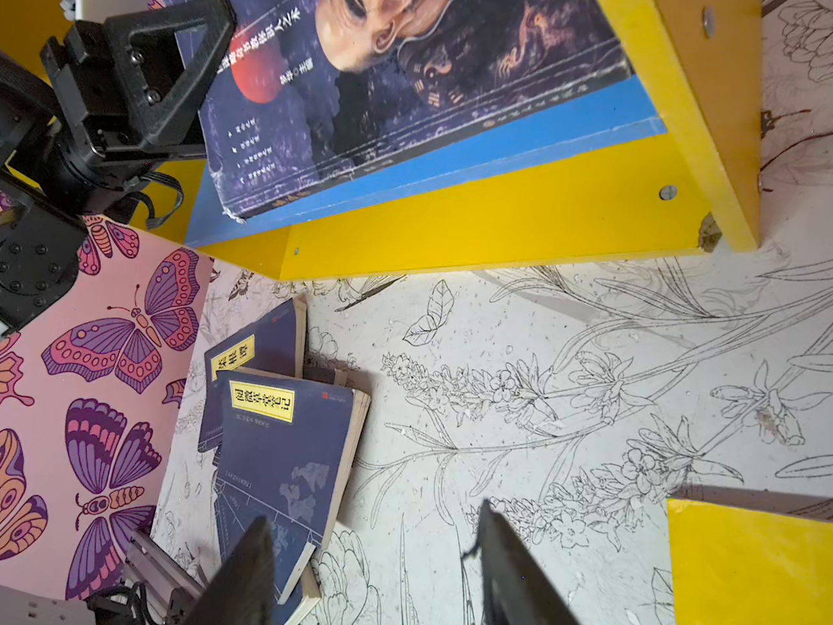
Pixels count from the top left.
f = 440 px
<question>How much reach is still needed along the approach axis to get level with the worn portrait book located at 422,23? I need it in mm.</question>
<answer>141 mm</answer>
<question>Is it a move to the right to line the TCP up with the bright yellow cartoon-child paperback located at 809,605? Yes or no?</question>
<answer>yes</answer>
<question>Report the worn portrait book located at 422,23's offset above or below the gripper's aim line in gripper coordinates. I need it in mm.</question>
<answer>up 97 mm</answer>
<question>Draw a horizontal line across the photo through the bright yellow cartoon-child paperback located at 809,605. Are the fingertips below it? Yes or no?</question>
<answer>no</answer>
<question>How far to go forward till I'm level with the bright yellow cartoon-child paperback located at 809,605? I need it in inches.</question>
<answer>1.9 in</answer>
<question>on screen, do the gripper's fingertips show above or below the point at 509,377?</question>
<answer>below</answer>
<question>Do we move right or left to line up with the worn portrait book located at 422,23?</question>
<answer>right</answer>
